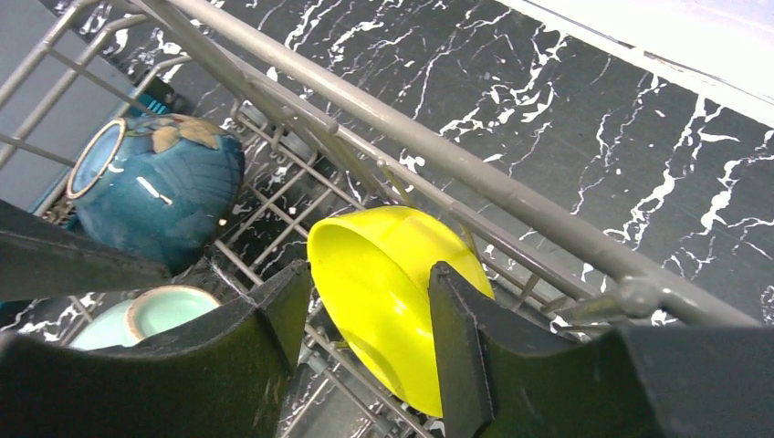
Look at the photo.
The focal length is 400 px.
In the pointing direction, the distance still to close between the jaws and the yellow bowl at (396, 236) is 2.3 centimeters.
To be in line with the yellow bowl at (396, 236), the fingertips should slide 1.2 centimeters to the right.
